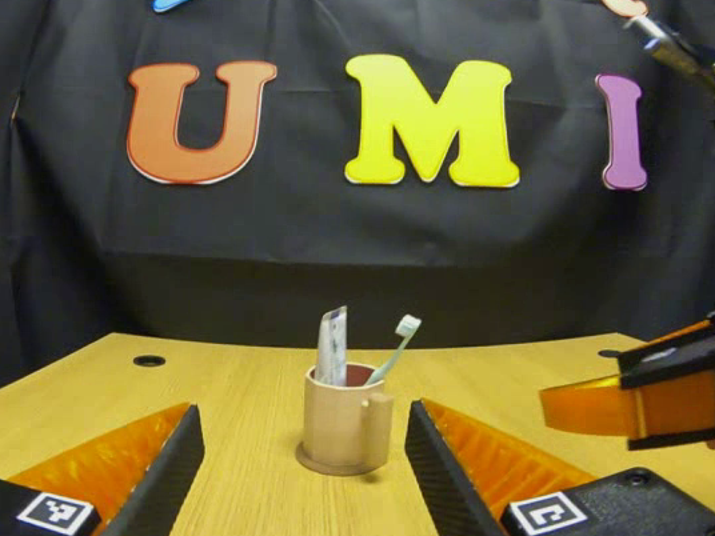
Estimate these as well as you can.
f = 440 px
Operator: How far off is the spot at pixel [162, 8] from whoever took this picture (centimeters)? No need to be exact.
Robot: The scene depth at the spot at pixel [162, 8] is 69 centimeters.
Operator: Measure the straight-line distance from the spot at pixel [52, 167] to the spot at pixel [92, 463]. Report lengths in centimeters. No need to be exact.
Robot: Straight-line distance, the spot at pixel [52, 167] to the spot at pixel [92, 463]: 80 centimeters.
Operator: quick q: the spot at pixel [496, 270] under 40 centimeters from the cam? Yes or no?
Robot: No.
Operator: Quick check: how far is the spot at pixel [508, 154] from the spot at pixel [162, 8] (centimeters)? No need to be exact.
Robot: The distance of the spot at pixel [508, 154] from the spot at pixel [162, 8] is about 82 centimeters.
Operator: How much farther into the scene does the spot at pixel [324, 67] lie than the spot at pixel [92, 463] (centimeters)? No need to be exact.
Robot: The depth gap between the spot at pixel [92, 463] and the farther spot at pixel [324, 67] is 65 centimeters.
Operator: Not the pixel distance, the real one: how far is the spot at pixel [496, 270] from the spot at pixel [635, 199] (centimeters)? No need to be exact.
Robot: Taking depth into account, the spot at pixel [496, 270] and the spot at pixel [635, 199] are 39 centimeters apart.
